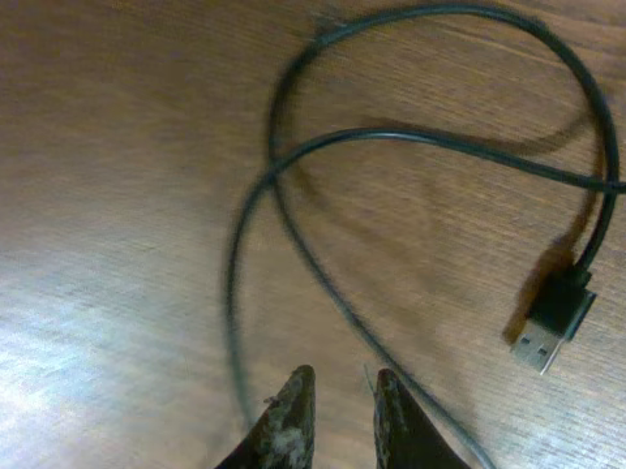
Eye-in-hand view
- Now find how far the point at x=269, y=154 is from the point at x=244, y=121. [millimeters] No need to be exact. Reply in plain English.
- Looks like 14 mm.
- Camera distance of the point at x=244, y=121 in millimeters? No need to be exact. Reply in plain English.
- Roughly 147 mm.
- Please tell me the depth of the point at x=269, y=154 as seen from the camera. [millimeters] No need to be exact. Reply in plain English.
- Looks like 147 mm.
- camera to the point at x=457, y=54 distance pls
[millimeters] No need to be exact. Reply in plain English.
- It's roughly 130 mm from the lens.
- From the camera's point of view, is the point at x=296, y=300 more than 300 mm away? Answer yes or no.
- No.
